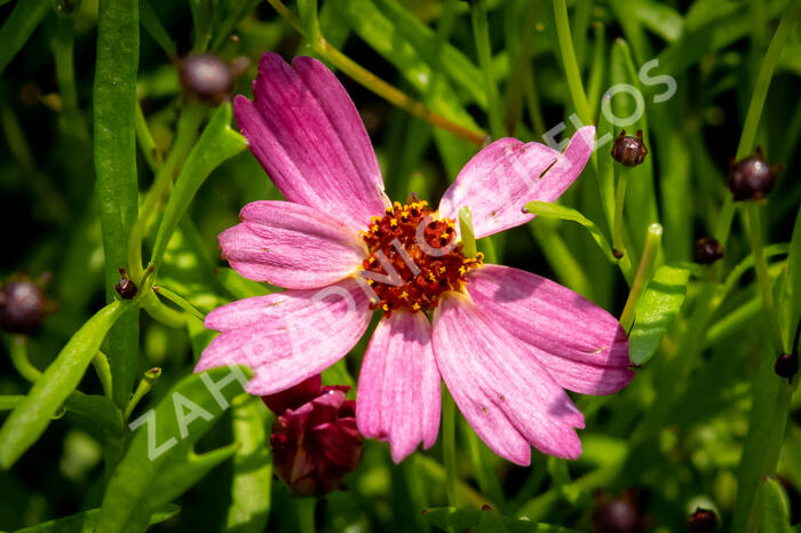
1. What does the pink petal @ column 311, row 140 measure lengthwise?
1.7 centimetres
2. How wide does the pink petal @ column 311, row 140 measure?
1.0 centimetres
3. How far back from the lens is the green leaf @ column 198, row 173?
10.7 centimetres
